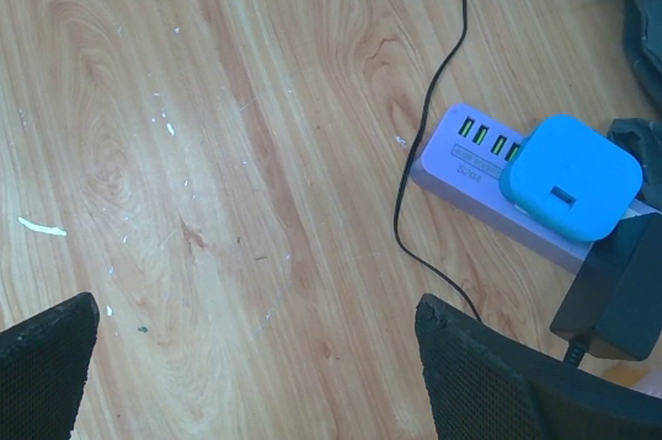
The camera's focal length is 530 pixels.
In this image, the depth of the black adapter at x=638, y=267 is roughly 260 millimetres.
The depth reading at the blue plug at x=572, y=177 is 293 millimetres.
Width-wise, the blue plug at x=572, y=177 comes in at 66 millimetres.
